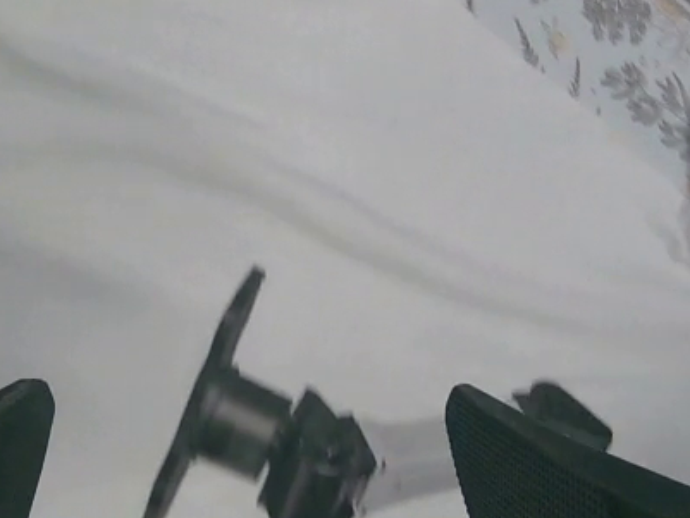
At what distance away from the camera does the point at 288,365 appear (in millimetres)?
281

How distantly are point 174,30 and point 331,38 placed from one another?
0.066 m

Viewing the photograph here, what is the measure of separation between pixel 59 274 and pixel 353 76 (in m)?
0.145

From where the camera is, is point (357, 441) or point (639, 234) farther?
point (639, 234)

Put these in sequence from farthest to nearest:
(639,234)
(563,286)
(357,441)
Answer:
1. (639,234)
2. (563,286)
3. (357,441)

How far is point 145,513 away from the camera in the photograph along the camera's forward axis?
251 mm

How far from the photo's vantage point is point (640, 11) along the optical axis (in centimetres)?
37.6

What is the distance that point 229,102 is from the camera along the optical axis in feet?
0.861

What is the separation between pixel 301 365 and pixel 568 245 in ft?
0.522

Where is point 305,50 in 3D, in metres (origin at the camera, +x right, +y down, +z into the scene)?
(-0.017, -0.083, 0.278)

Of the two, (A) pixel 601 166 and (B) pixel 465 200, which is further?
(A) pixel 601 166

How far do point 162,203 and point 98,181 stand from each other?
0.082 ft

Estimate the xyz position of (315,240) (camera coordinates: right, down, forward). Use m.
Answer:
(-0.013, -0.008, 0.285)

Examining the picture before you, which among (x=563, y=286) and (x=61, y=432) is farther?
(x=563, y=286)

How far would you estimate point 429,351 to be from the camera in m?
0.319

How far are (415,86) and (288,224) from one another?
0.085 m

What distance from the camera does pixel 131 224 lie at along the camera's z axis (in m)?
0.244

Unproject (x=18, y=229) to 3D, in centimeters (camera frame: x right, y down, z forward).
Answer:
(-11.4, -1.1, 22.3)

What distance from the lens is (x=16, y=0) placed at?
221 millimetres

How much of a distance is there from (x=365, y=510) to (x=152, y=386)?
0.393ft

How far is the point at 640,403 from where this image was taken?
15.67 inches

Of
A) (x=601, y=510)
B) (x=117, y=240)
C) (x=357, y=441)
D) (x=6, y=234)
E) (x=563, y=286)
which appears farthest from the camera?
(x=563, y=286)

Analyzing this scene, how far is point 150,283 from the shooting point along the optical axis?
249mm
